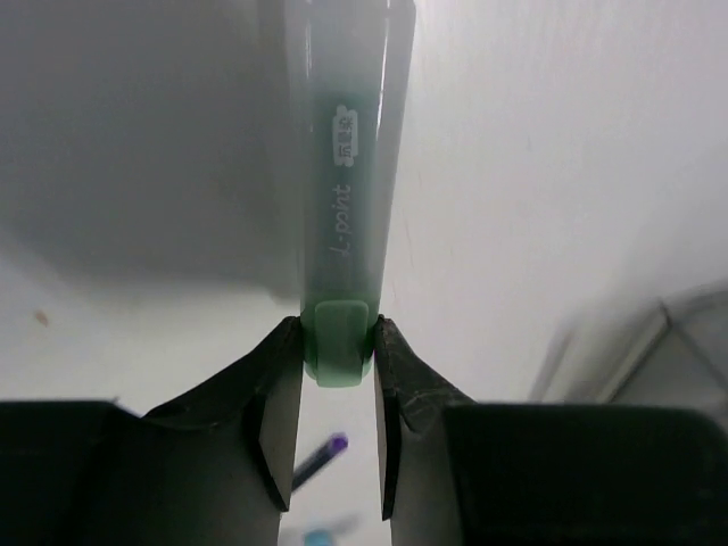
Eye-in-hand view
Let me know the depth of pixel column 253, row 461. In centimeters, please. 8 cm
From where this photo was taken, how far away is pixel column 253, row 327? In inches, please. 7 in
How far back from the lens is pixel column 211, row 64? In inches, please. 4 in
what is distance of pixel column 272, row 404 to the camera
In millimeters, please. 90 mm
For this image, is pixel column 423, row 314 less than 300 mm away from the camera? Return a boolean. true
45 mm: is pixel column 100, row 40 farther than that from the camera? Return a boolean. true
